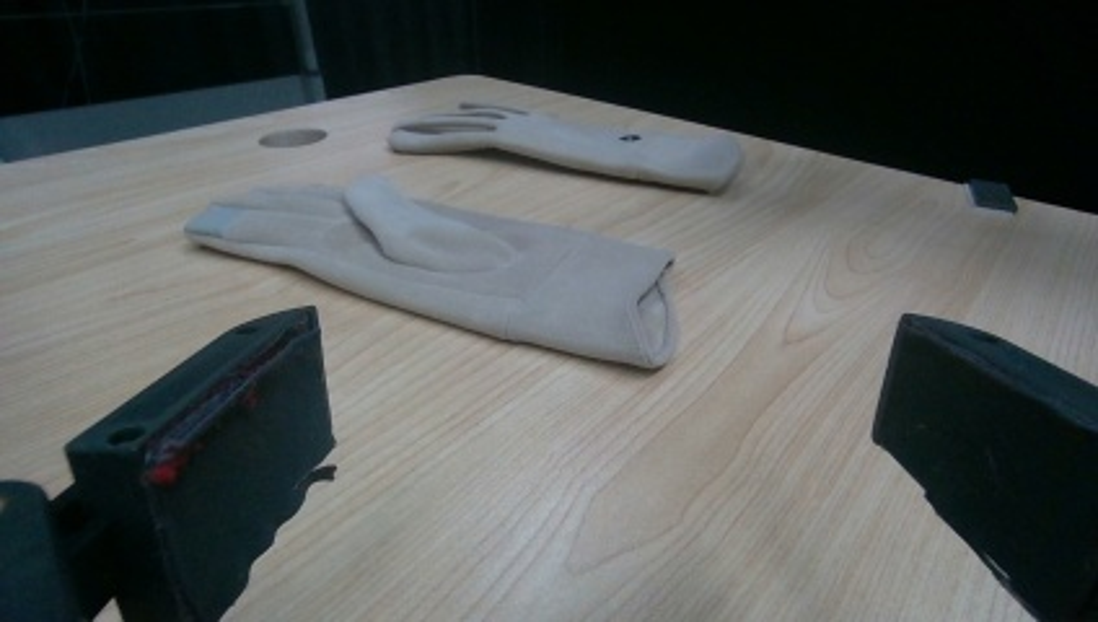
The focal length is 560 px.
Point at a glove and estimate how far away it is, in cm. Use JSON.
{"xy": [677, 161], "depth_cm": 35.2}
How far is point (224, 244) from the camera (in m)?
0.275
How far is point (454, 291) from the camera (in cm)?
24.9
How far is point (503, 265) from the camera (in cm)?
27.0
